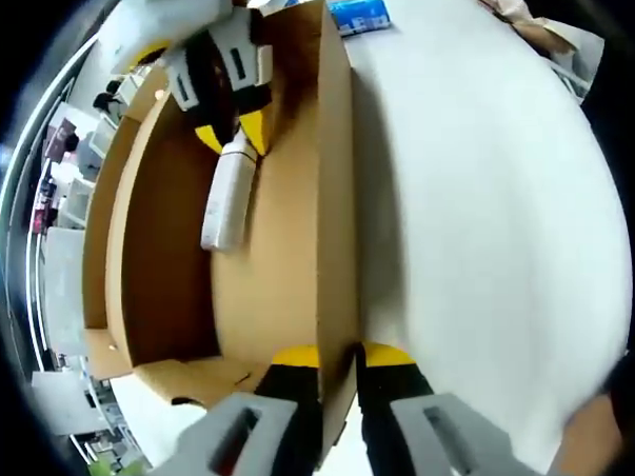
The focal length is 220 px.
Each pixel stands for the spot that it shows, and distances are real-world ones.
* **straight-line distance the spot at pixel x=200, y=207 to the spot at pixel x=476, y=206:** 24 cm
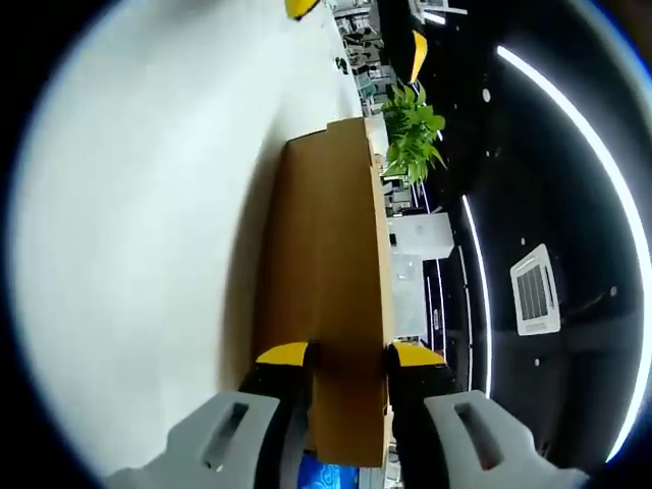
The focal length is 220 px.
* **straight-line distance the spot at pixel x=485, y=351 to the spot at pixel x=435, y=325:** 206 cm
